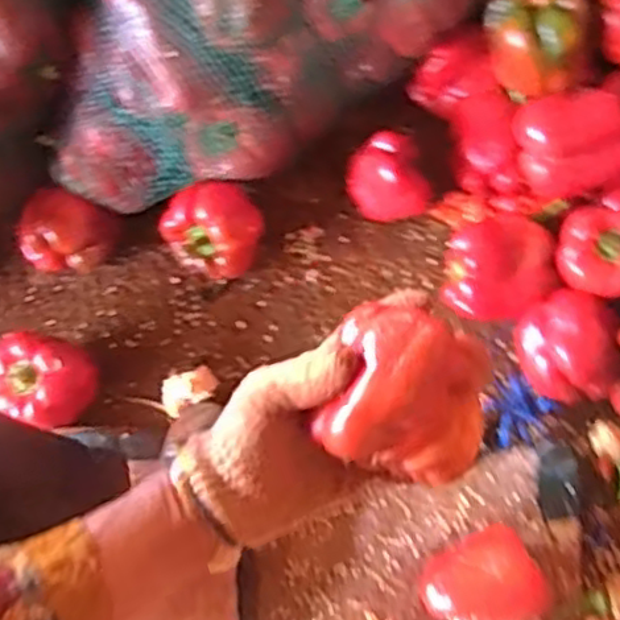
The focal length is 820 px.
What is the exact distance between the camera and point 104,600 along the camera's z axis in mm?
408

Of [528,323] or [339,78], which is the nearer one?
[528,323]

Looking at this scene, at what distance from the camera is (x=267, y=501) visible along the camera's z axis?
1.531ft

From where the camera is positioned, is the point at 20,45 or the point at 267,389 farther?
the point at 20,45

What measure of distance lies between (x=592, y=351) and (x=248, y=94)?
39.7 cm

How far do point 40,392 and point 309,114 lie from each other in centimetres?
37.8

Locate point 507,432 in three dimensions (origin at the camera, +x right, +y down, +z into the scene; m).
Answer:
(0.187, 0.115, 0.756)

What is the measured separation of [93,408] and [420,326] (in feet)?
1.696

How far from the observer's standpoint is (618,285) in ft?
2.332

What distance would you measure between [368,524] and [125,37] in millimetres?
490

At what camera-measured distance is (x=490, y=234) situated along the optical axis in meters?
0.780

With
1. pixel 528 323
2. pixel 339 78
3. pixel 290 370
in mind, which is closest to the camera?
pixel 290 370

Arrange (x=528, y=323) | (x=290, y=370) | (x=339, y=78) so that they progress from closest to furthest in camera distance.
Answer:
(x=290, y=370), (x=528, y=323), (x=339, y=78)

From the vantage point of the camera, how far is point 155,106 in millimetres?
786

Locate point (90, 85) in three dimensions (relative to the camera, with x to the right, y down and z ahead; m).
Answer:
(-0.201, -0.211, 0.802)

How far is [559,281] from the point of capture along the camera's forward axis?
75.1 cm

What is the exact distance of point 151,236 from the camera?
87.8 centimetres

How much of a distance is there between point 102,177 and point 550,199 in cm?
43.5

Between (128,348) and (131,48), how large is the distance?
0.291 meters

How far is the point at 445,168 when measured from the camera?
922 mm

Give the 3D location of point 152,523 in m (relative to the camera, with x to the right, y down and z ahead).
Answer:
(-0.077, 0.107, 0.427)

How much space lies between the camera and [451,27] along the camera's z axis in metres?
0.826
